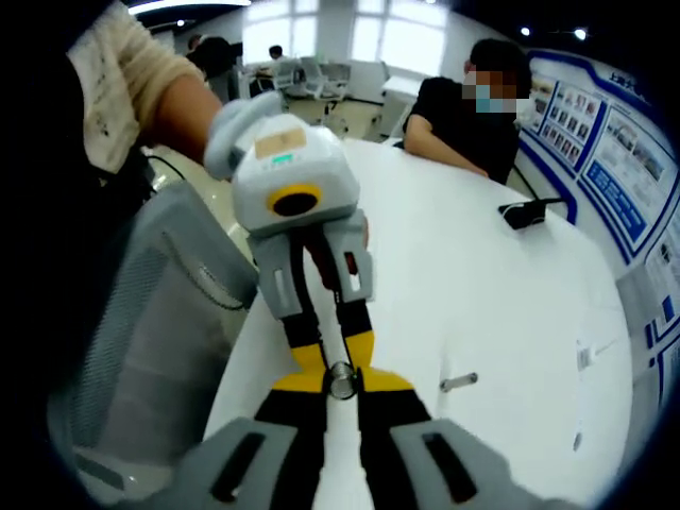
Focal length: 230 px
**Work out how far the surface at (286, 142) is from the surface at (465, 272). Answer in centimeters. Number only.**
31.6

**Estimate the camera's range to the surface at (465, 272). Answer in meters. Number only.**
0.311

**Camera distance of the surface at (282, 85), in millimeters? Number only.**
2675

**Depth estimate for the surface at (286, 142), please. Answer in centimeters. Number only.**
9.1

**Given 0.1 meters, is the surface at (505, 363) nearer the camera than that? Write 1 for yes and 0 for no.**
0

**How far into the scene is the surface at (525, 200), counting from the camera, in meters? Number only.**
0.504

